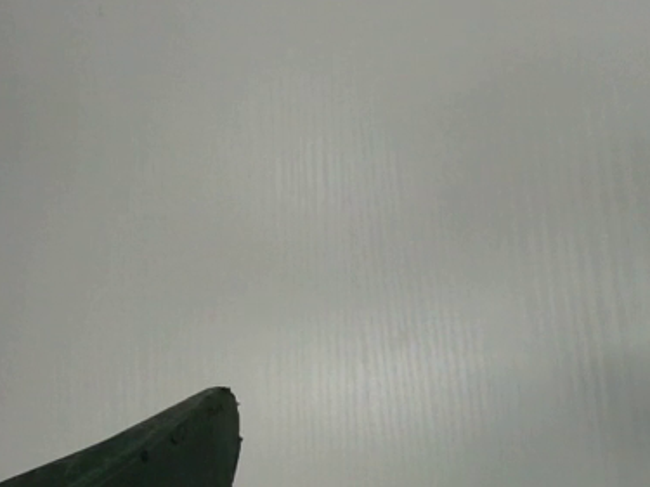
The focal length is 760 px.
Input: does point (515, 201) sit closer to the lens than point (229, 125) does
Write 1 for yes and 0 for no.
Output: 1
Input: does point (127, 253) sit closer to the lens than point (345, 430) does
Write 1 for yes and 0 for no.
Output: 0
Input: does point (543, 401) sit closer to the lens than point (389, 116) does
Write 1 for yes and 0 for no.
Output: 1
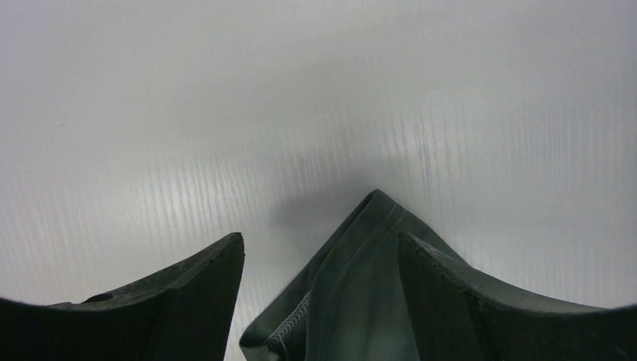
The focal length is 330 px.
Input: does point (162, 344) sit closer to the lens than point (393, 95) does
Write 1 for yes and 0 for no.
Output: 1
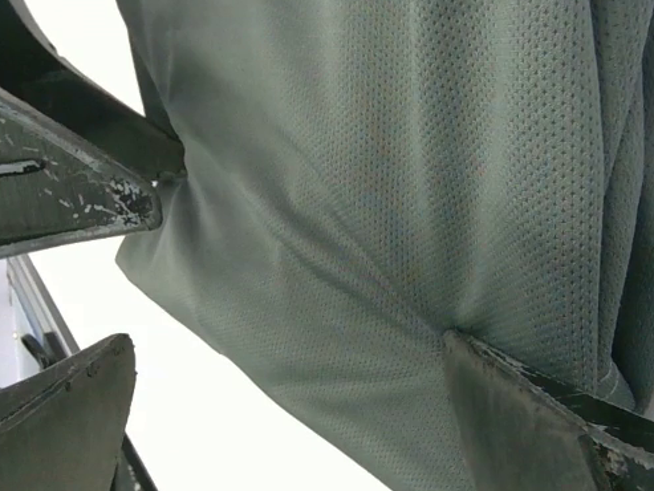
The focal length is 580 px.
Input: does point (484, 36) sit closer to the lens than point (143, 154) does
Write 1 for yes and 0 for no.
Output: 1
